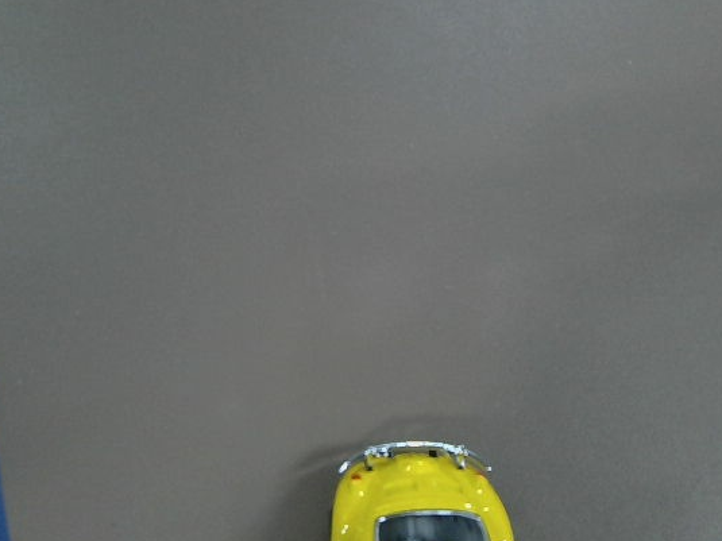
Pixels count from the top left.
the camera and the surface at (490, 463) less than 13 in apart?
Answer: yes
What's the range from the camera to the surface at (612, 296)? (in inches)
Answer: 8.2
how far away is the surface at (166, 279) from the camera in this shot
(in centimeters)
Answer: 20.1
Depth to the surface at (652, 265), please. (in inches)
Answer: 8.4
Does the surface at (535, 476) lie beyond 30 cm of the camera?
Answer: no
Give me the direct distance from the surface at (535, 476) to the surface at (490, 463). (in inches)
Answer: 0.5
